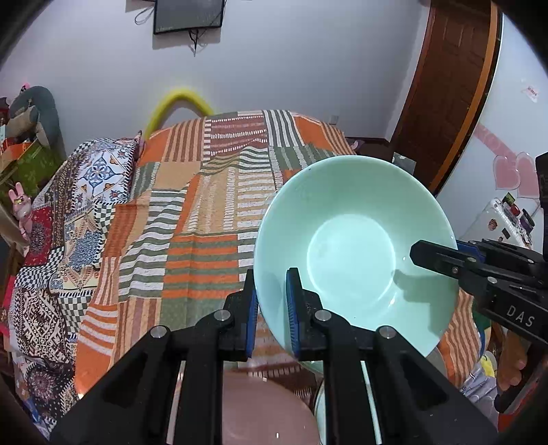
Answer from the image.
Which one is more in the foreground, the mint-green bowl seen at (x=353, y=250) or the spot at pixel (x=365, y=83)? Answer in JSON.

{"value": "mint-green bowl seen at (x=353, y=250)"}

I'm trying to tell which is farther from the camera, the spot at pixel (x=383, y=232) or the striped patchwork cloth seen at (x=191, y=219). Answer in JSON.

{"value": "striped patchwork cloth seen at (x=191, y=219)"}

Depth reading at the spot at pixel (x=341, y=217)? Measure in m. Answer in JSON.

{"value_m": 0.159}

What distance separates the spot at pixel (x=306, y=339) from the camera? Measure in m. Answer in JSON.

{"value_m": 0.069}

distance camera the spot at pixel (x=225, y=58)
Measure in m. Answer in JSON.

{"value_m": 1.000}

What's the z-distance of the spot at pixel (x=216, y=151) from the camera? Measure in m. Answer in JSON.

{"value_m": 0.577}

From the camera, how far is the spot at pixel (x=431, y=202)? Measure in m. Answer in JSON.

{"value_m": 0.129}

how far is it the striped patchwork cloth seen at (x=191, y=219) to the mint-green bowl seen at (x=353, y=250)
Measure in m. Answer in JSON.

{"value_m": 0.295}

